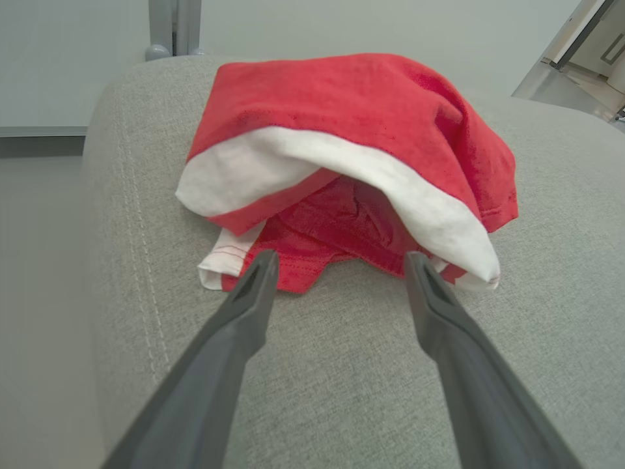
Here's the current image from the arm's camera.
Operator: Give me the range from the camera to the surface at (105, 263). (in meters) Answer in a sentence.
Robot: The depth of the surface at (105, 263) is 0.207 m.
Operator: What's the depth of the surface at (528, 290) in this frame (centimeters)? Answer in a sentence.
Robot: The surface at (528, 290) is at a depth of 22.1 cm.
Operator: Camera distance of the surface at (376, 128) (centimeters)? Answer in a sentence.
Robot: The surface at (376, 128) has a depth from the camera of 13.3 cm.
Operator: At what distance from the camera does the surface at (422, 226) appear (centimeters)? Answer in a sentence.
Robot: The camera is separated from the surface at (422, 226) by 13.7 cm.
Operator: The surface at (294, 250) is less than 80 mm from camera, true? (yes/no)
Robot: No.
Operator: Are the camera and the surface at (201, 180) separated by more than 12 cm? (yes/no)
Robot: Yes.
